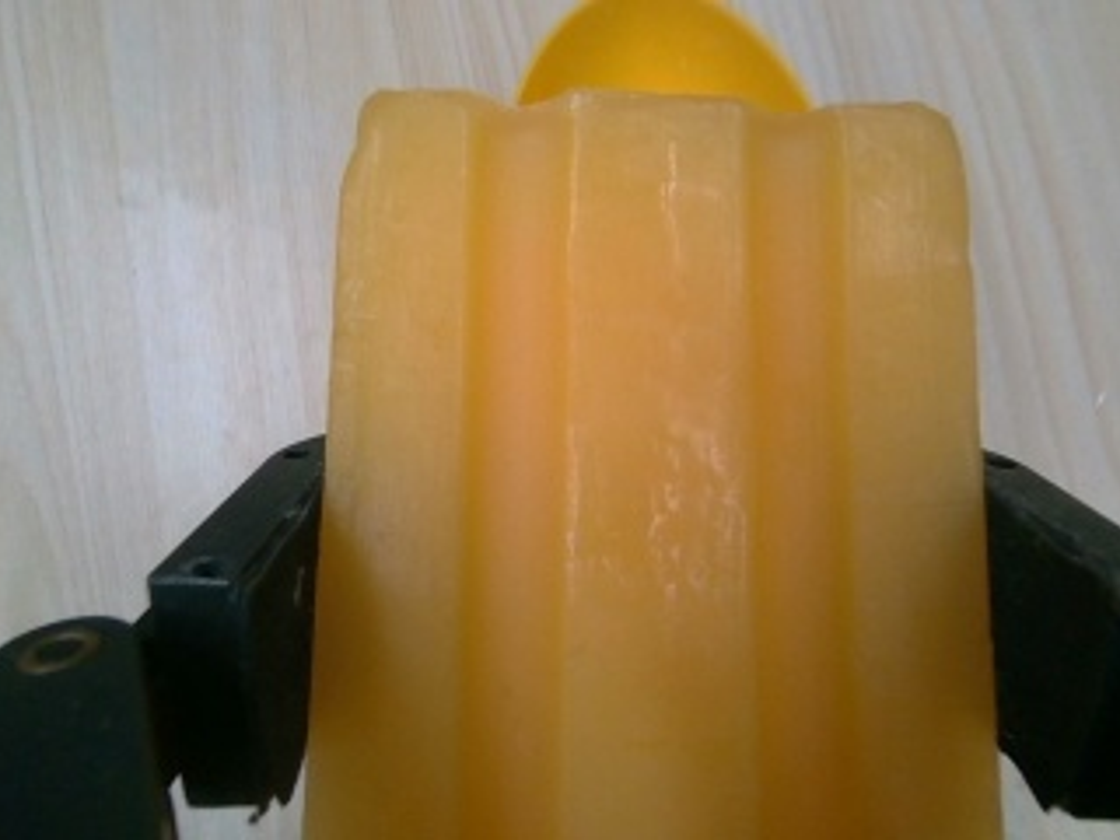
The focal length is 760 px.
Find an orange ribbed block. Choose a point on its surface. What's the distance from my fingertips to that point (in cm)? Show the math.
Where the fingertips would meet: at (619, 463), depth ~ 11.2 cm
Orange ribbed block: at (656, 474), depth ~ 7.3 cm
Ahead = object depth - fingertip depth = 7.3 - 11.2 = -3.9 cm
Right of the fingertips ~ 0.0 cm
Down from the fingertips ~ -0.1 cm
Total distance = sqrt(ahead**2 + right**2 + down**2) = sqrt((-3.9)**2 + 0.0**2 + (-0.1)**2) = 3.9 cm
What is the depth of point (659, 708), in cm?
7.0
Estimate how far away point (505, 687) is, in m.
0.073
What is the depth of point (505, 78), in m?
0.224
